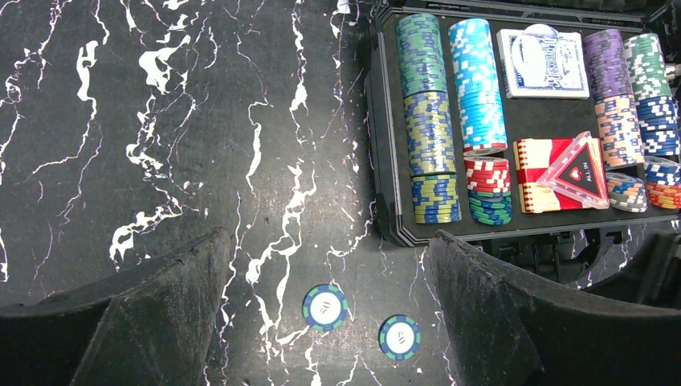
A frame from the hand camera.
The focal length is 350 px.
How far into the scene is the blue deck seen at 544,65, counting from the camera?
32.0 centimeters

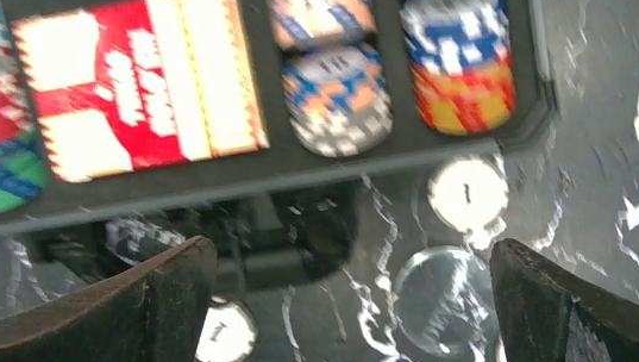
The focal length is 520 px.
How far into the scene is the spot at 621,235, counting from the camera?
25.1 centimeters

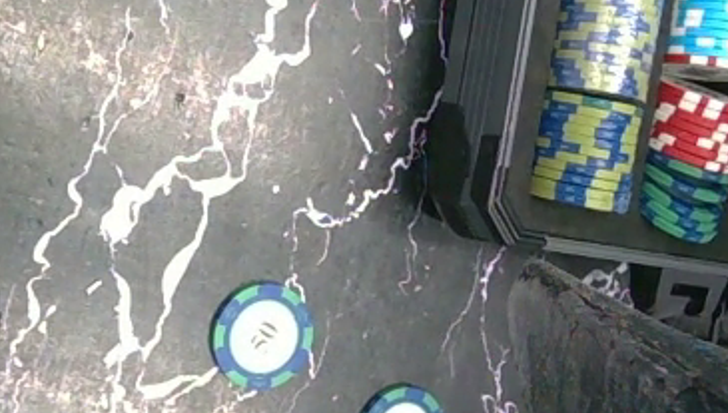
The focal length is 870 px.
How far into the scene is the spot at 106,32, counting from the camera?
28.0 centimeters

